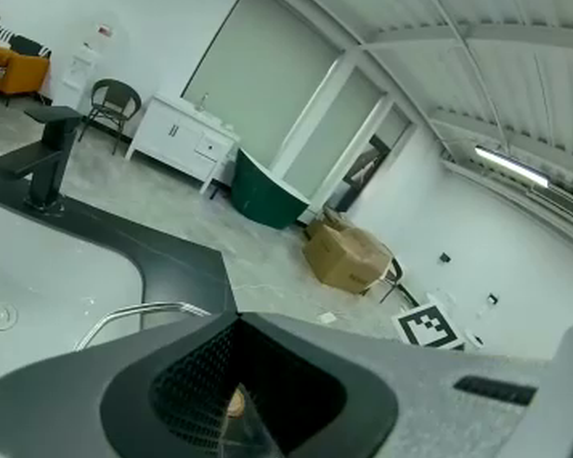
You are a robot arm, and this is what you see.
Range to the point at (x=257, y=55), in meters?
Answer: Depth: 2.593 m.
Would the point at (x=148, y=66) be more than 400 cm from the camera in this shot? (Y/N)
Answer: N.
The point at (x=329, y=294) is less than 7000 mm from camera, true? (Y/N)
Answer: Y.
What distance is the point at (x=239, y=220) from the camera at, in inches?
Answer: Depth: 110.6 in.
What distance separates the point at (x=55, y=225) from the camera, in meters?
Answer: Roughly 0.306 m from the viewpoint.
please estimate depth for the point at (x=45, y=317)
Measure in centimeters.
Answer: The depth is 23.3 cm.
